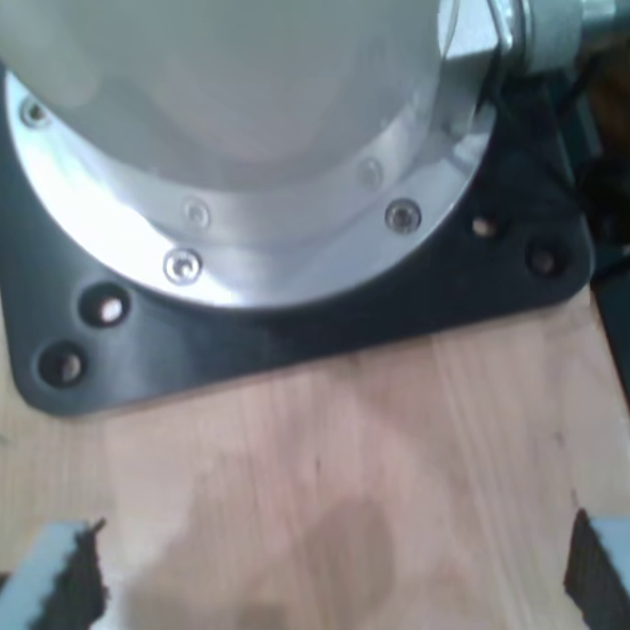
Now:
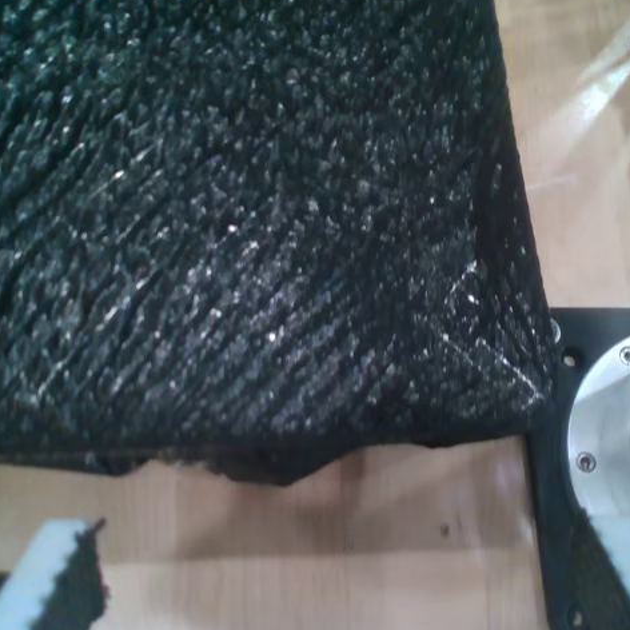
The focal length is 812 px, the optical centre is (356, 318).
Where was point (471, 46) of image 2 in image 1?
out of view
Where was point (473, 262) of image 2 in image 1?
out of view
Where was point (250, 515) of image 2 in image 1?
out of view
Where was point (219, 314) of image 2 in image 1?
out of view
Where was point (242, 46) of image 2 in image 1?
out of view
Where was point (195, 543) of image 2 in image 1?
out of view
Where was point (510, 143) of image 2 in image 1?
out of view
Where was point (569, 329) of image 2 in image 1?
out of view
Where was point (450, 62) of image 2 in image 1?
out of view
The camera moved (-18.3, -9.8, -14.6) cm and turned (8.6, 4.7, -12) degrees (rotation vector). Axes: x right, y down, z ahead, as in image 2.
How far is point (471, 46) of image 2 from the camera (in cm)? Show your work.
In image 1: out of view, so can't triangulate
Depth by eye: about 33.1 cm
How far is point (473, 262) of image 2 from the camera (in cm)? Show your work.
In image 1: out of view, so can't triangulate
Depth by eye: about 28.4 cm
